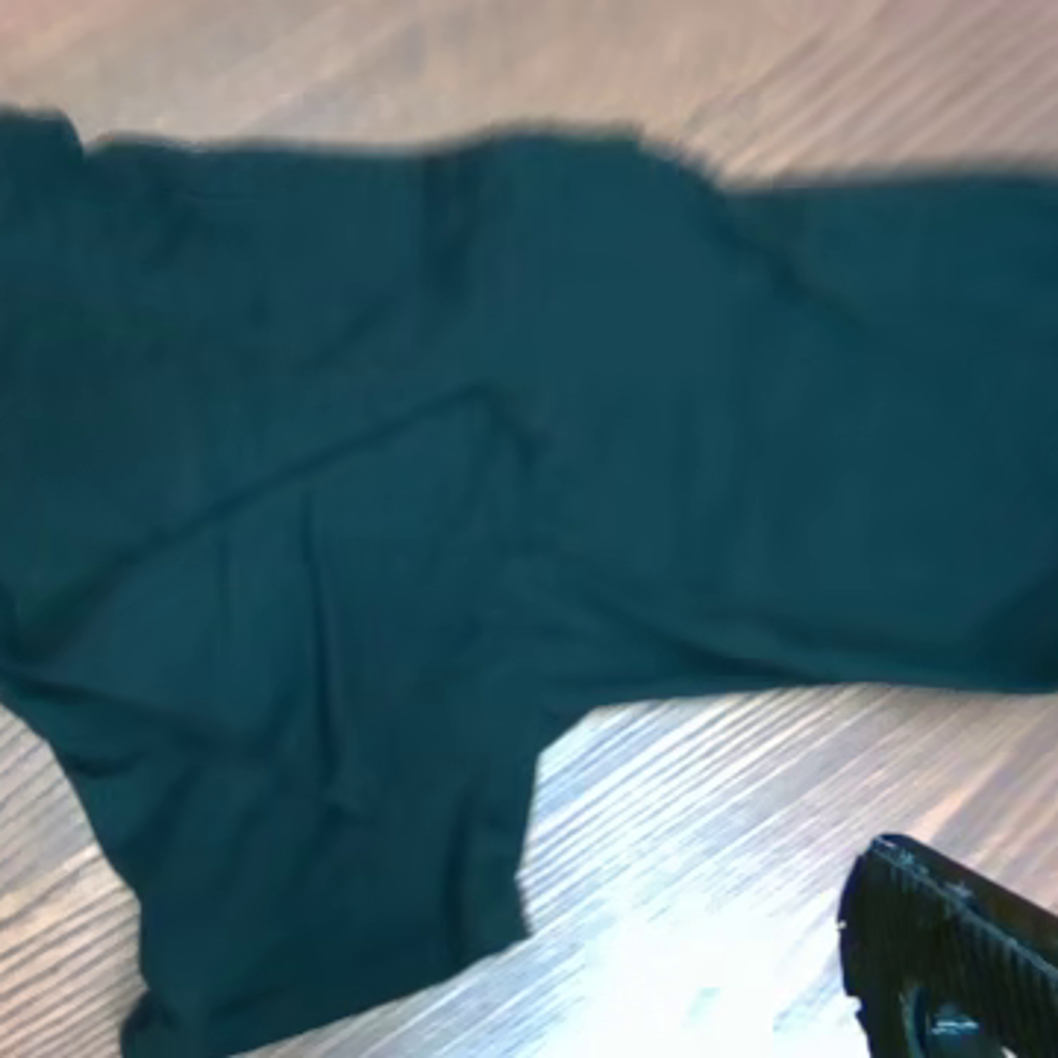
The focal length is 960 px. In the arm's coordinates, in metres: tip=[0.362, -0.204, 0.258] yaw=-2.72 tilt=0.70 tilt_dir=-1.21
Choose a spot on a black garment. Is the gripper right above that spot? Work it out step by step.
Black garment: pixel (433, 445)
Going straight down, the gripper lands at: (361, 794)
Error right in the image ≈ 0.023 m
Error up in the image ≈ 0.123 m
Image right, in the arm's axes = (cos(yaw), sin(yaw)) = (cos(-2.72), sin(-2.72)) = (-0.912, -0.409)
Image up, in the arm's axes = (-sin(yaw), cos(yaw)) = (0.409, -0.912)
Move = error right × image right + error up × image up = 0.023 × (-0.912, -0.409) + 0.123 × (0.409, -0.912) = (0.029, -0.122) m
Target = tip + move = (0.362, -0.204) + (0.029, -0.122) = (0.391, -0.326) m
Length of the move = √(0.029² + (-0.122)²) = 0.125 m
Lined up (within 0.02 m)? 0.125 ≥ 0.02, so no
